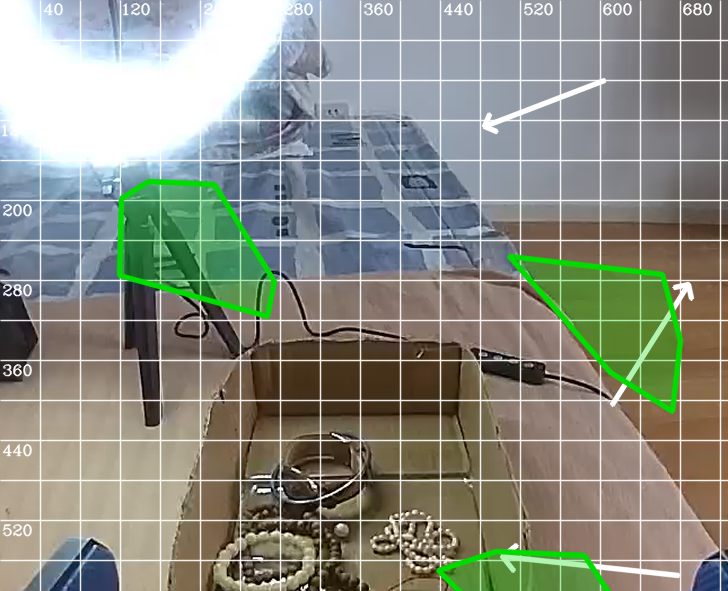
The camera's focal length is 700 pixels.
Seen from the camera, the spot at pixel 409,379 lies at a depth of 0.51m.
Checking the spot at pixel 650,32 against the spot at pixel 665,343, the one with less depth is the spot at pixel 665,343.
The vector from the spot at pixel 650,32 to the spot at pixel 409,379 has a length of 1.63m.
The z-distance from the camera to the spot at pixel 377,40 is 1.69m.
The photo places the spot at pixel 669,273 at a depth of 1.63m.
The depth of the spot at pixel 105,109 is 0.48m.
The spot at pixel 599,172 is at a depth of 1.89m.
